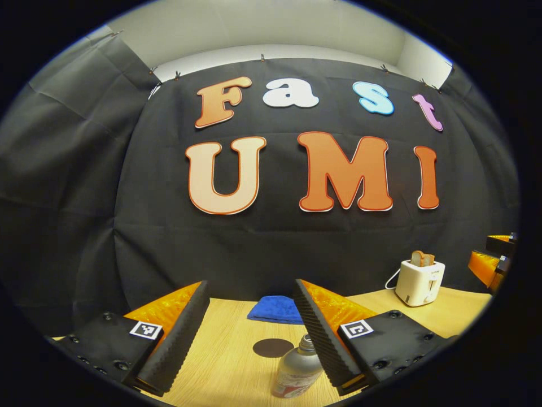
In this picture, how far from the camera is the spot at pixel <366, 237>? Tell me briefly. The camera is separated from the spot at pixel <366, 237> by 542 mm.
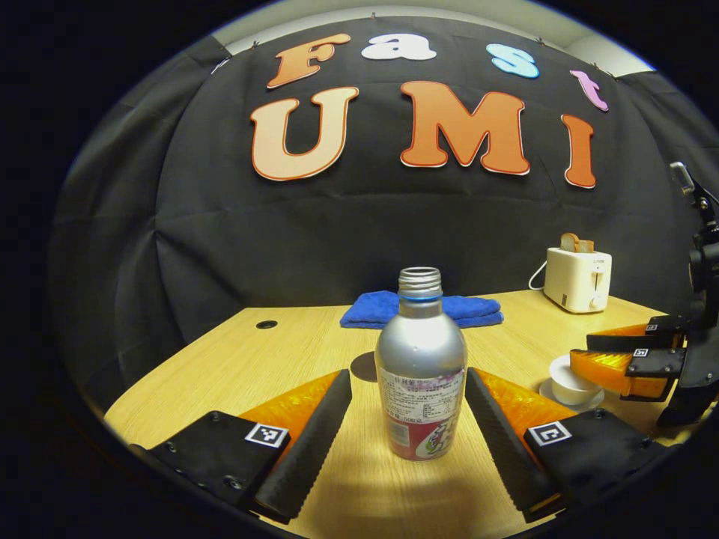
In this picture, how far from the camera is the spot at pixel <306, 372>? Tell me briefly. The camera is separated from the spot at pixel <306, 372> by 306 mm.
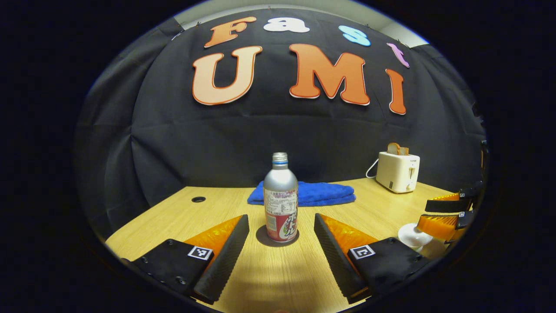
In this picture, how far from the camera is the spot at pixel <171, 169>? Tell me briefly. The camera is separated from the spot at pixel <171, 169> by 472 mm.
